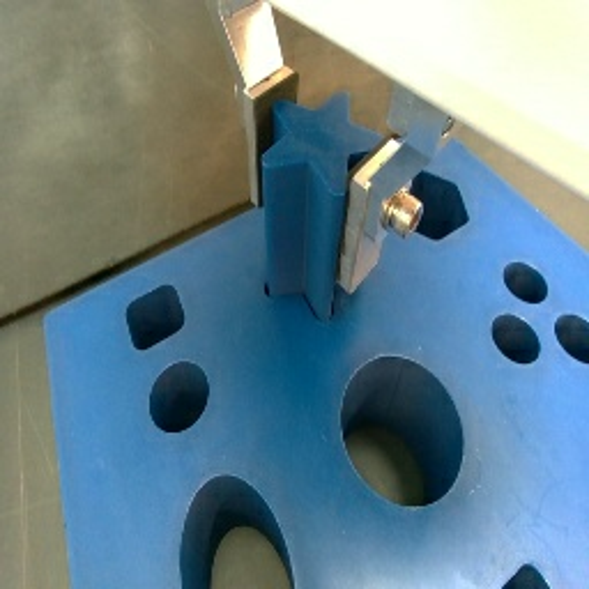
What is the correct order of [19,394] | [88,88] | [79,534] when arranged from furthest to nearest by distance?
[88,88] > [19,394] > [79,534]

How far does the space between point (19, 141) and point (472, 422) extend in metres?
0.254

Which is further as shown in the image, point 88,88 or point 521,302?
point 88,88

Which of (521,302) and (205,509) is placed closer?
(205,509)

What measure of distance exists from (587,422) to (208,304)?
14.8 centimetres

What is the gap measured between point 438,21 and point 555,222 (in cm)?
24.4

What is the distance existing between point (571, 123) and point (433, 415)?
10.3cm

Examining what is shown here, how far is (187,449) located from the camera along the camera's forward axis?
126 millimetres

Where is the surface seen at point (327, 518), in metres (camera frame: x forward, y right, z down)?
(0.114, 0.013, 0.053)

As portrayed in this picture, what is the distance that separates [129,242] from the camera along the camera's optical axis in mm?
230

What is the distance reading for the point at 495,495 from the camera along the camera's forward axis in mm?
116

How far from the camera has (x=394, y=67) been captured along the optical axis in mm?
80

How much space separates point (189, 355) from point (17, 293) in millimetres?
137

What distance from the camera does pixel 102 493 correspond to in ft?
0.392

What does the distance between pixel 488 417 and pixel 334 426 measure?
0.056 meters

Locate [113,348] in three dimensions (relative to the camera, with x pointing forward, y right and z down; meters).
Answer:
(0.147, -0.071, 0.016)

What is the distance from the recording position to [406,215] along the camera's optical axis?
11.0cm

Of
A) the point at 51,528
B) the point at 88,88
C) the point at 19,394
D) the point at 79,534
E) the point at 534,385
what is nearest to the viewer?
the point at 79,534

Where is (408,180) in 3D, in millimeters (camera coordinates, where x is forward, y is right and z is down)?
(112, 38, -27)

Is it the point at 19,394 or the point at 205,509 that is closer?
the point at 205,509

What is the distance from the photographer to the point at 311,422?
0.130 metres

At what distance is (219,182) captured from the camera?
0.248 metres

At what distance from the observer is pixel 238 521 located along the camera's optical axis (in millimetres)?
150
